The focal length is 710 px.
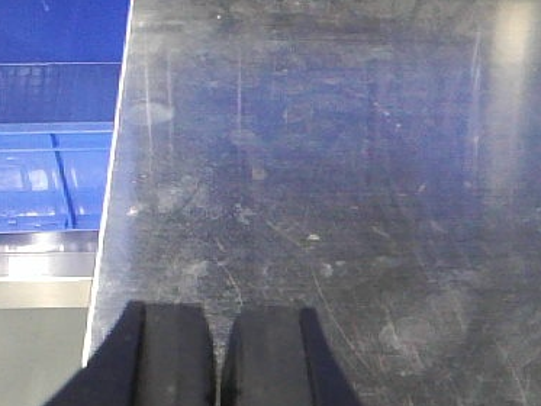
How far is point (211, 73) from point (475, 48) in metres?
0.149

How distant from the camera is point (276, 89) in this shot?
1.279ft

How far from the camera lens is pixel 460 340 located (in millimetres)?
293

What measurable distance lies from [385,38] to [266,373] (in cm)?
35.2

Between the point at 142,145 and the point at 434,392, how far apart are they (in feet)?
0.582

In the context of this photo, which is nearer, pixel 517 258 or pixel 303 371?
pixel 303 371

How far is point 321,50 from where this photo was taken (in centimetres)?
41.4

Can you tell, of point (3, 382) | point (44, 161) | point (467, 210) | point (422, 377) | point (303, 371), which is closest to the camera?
point (303, 371)

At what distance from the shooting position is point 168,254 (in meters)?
0.314

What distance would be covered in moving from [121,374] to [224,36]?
347 mm

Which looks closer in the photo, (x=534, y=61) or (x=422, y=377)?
(x=422, y=377)

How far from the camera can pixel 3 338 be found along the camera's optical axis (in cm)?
118.2

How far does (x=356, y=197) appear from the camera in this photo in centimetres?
34.1

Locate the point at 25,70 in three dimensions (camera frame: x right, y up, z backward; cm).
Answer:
(-35.2, 19.2, -101.3)

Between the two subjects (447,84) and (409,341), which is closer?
(409,341)

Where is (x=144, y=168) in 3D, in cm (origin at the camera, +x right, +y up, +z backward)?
(-6.1, 1.7, -34.7)

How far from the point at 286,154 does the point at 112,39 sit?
0.716 meters

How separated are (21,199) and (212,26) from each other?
441 millimetres

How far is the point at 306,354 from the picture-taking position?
10.4 centimetres

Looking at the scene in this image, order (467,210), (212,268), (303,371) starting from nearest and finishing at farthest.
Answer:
1. (303,371)
2. (212,268)
3. (467,210)

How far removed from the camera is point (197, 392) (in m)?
0.097

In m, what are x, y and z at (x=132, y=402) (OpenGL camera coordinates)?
(-0.017, -0.025, -0.090)

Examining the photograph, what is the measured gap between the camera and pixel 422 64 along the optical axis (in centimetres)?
40.9
